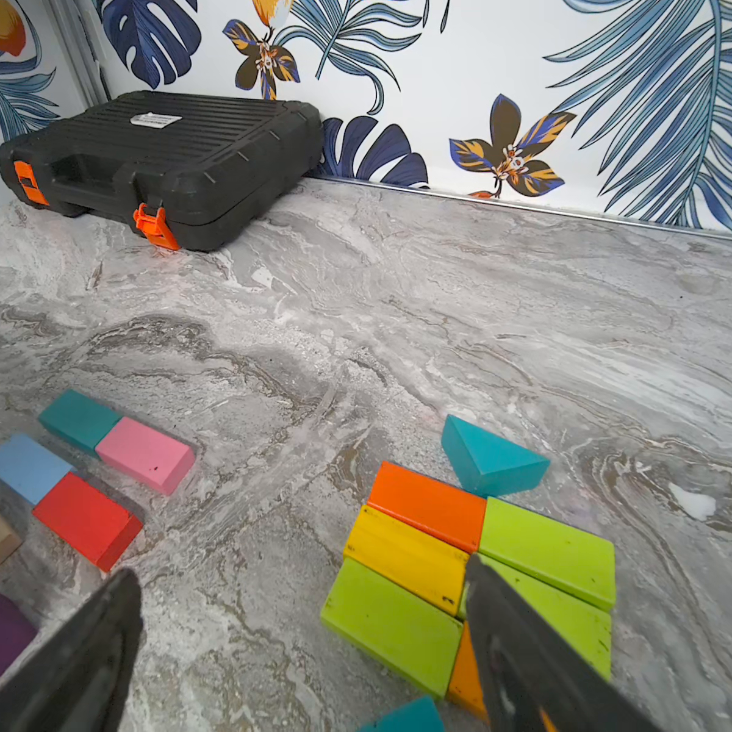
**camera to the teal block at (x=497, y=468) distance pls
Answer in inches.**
Roughly 9in from the viewpoint.

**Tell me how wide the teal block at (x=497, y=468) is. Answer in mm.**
34mm or so.

